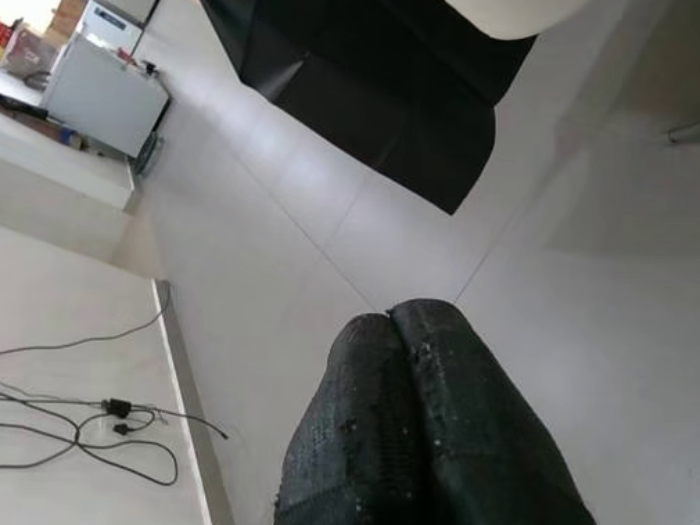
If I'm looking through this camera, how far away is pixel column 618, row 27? Roughly 98.3 cm
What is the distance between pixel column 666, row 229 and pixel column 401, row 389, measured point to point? Roughly 86.6 cm
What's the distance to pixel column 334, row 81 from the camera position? Roughly 68.2 cm
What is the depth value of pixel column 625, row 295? Roughly 81.8 cm
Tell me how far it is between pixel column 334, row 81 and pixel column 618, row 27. Roughly 60.8 cm
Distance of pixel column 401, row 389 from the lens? Roughly 7.0 cm
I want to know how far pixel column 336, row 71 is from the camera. Roughly 67.7 cm
